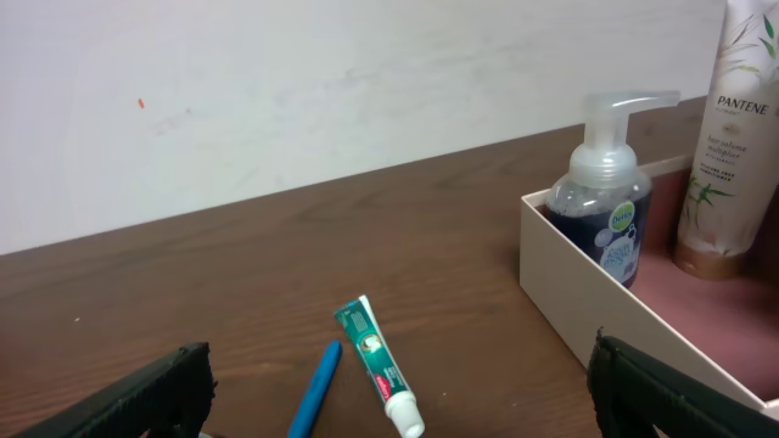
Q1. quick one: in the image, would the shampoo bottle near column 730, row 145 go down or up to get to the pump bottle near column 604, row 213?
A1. Down

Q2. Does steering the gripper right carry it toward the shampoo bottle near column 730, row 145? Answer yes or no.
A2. Yes

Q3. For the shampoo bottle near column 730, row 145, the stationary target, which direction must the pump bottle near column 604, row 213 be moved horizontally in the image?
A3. Right

